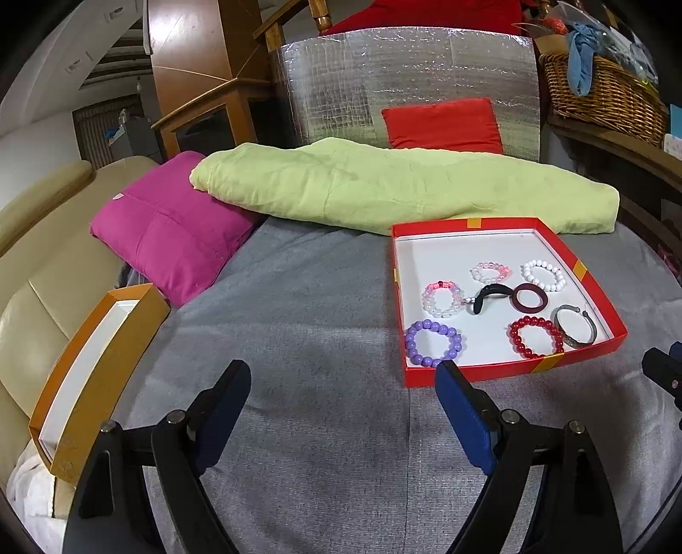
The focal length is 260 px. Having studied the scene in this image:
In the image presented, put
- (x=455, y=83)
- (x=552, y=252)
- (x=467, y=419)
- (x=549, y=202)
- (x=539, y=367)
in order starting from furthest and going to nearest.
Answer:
1. (x=455, y=83)
2. (x=549, y=202)
3. (x=552, y=252)
4. (x=539, y=367)
5. (x=467, y=419)

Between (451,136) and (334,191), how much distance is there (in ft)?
1.980

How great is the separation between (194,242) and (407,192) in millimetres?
377

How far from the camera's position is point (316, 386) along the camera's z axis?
0.231 m

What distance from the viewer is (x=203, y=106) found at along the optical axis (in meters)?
0.655

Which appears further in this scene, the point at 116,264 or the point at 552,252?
the point at 116,264

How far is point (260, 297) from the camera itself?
13.88 inches

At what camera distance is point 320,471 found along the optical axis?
16.6cm

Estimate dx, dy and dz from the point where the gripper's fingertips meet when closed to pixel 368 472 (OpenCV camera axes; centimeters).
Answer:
(2.1, 10.0, 3.0)

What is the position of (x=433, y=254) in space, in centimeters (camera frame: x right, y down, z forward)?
(13.3, -5.3, 35.4)

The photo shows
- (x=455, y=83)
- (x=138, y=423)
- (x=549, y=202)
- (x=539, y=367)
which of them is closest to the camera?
(x=539, y=367)

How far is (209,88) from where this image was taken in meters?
0.612

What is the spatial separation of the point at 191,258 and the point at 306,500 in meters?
0.404

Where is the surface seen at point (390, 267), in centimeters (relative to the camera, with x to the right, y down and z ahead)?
(6.9, -3.4, 35.8)

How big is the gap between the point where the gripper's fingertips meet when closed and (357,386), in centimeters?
10.8

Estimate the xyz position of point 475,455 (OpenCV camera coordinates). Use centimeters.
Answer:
(4.4, 5.4, 6.6)

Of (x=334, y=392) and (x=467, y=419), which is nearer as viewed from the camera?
(x=467, y=419)

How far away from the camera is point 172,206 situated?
1.371ft

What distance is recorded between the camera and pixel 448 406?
94mm

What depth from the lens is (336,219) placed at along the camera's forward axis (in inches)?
16.58

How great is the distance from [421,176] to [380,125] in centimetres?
57.7

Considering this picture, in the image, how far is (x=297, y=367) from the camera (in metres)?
0.252

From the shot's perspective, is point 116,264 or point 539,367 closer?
point 539,367

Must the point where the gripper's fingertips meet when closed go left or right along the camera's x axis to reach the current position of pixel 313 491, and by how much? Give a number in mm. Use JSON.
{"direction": "left", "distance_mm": 20}

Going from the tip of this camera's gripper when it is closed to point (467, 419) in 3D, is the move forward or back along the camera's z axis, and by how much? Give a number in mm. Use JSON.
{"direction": "back", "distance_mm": 54}

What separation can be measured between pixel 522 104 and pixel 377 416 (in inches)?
42.43

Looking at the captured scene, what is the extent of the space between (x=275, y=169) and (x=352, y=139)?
2.065 feet
